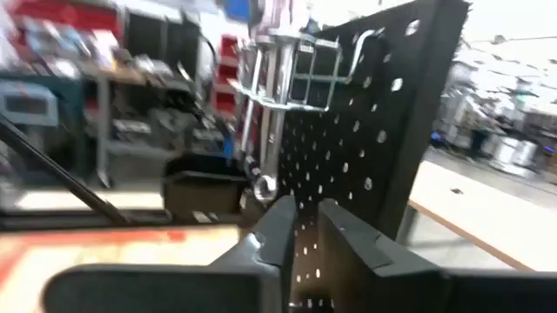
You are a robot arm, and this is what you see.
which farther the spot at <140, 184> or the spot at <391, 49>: spot at <140, 184>
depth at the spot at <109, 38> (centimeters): 206.6
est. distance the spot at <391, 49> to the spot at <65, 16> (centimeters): 434.0
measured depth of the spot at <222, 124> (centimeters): 52.8
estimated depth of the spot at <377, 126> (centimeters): 14.4
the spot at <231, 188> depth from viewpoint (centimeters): 36.7
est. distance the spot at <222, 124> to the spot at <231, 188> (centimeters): 19.6
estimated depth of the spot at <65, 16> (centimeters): 324.9
